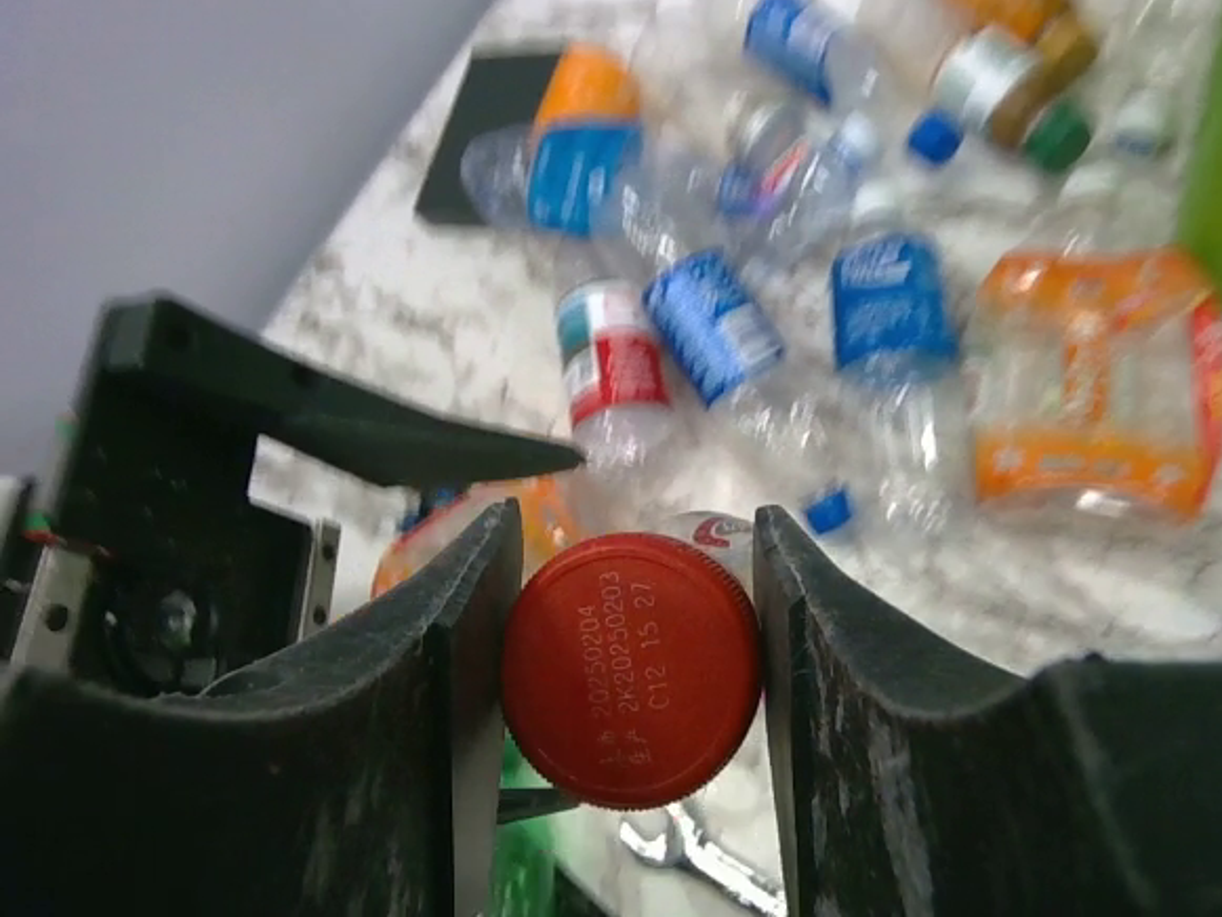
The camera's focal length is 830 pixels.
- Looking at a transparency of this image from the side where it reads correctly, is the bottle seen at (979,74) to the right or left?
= right
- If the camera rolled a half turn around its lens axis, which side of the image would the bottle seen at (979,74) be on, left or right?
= left
